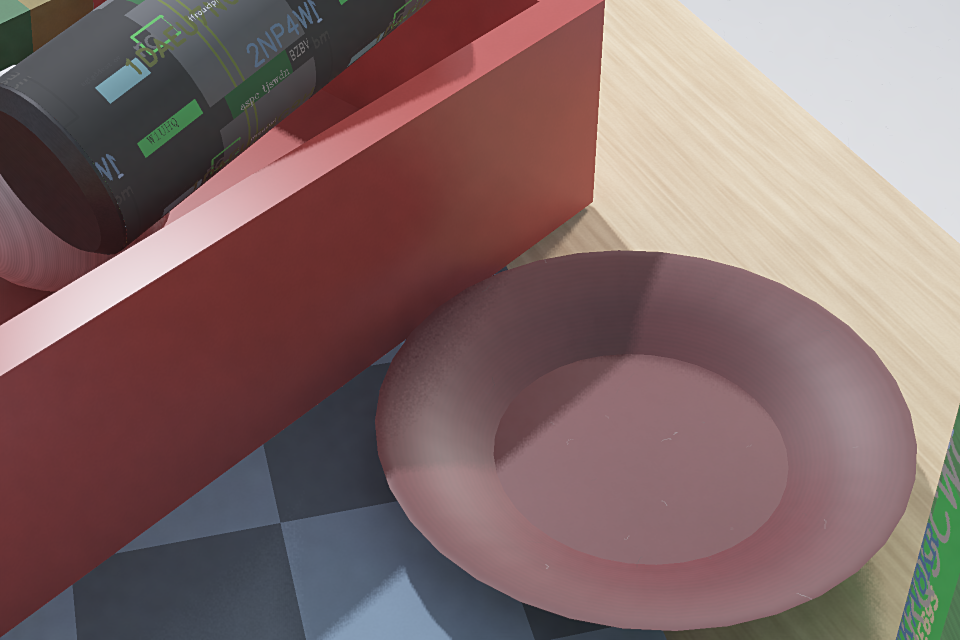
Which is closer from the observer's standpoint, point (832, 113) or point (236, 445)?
point (236, 445)

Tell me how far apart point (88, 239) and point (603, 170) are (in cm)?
19.5

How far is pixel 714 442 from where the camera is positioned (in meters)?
0.443

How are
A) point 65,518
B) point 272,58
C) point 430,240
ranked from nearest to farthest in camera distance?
point 65,518
point 272,58
point 430,240

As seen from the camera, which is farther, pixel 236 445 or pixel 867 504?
pixel 236 445

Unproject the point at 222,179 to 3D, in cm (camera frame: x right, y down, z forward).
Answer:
(-8.5, -4.6, 53.6)

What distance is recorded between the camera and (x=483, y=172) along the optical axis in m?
0.473

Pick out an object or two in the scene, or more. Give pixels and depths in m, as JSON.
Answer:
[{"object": "plate", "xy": [646, 440], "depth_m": 0.443}]

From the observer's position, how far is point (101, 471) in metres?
0.399

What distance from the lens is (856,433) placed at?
1.421ft

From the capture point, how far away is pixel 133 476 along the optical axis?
0.409 metres

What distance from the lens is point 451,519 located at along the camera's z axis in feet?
1.336

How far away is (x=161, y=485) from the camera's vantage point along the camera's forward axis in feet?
1.378

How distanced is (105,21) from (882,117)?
1585 millimetres

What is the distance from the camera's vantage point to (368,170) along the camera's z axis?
43.0 centimetres

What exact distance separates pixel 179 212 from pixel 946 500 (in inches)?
11.04

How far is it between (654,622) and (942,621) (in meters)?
0.069

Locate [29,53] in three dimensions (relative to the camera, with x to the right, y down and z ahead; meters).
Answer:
(-0.150, -0.089, 0.541)
